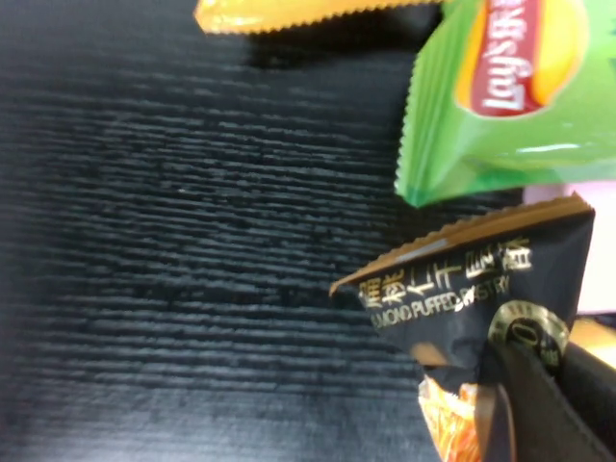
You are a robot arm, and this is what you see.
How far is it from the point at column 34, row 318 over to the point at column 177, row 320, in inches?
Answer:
roughly 2.0 inches
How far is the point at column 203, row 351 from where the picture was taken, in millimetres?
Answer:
About 209 millimetres.
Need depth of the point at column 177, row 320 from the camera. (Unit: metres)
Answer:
Estimated at 0.209 metres.
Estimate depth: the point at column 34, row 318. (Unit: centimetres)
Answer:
Approximately 21.1 centimetres.
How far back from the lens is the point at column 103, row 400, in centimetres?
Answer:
Estimated at 21.2 centimetres.
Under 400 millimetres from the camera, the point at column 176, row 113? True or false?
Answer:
true
